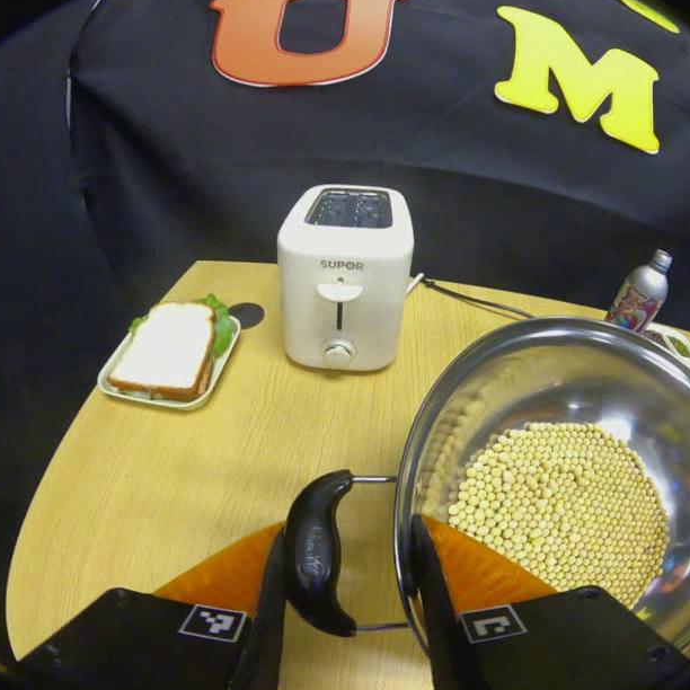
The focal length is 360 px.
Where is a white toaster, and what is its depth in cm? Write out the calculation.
Location: (345, 237)
Opposite edges: (281, 273), (407, 281)
Span in pixels = sqrt((407 - 281)^2 + (281 - 273)^2) = 126 px
Actual span ≈ 10.7 cm
Depth = focal length * actual span / span in pixels = 360 * 10.7 / 126 = 30.6 cm
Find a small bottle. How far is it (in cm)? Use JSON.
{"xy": [640, 299], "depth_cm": 35.0}
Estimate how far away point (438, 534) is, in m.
0.123
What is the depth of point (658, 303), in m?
0.338
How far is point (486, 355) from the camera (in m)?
0.188
